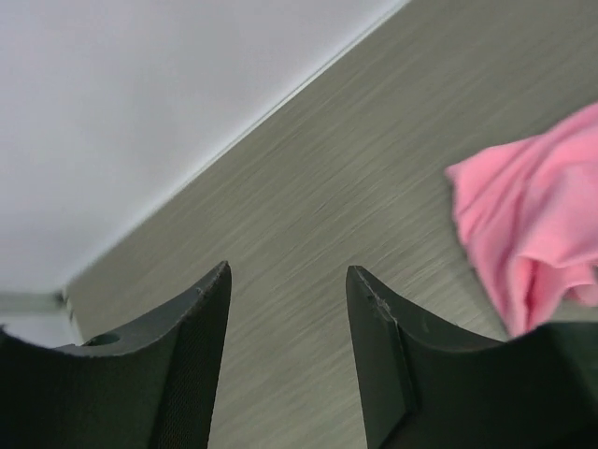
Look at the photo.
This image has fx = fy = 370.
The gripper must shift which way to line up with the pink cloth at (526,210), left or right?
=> right
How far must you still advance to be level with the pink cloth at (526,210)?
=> 15.4cm
